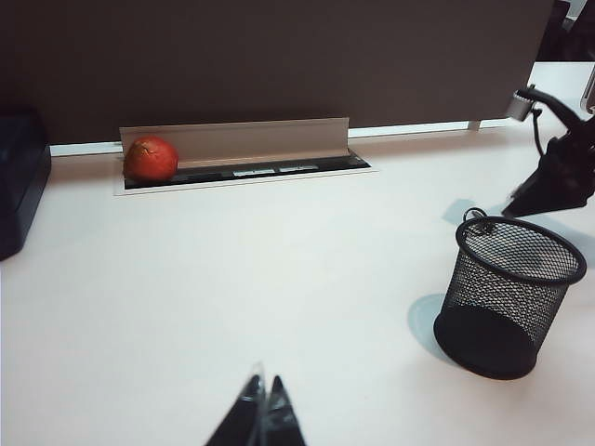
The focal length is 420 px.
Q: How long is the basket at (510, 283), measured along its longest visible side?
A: 12.7 centimetres
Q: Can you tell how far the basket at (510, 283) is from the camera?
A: 28.4 centimetres
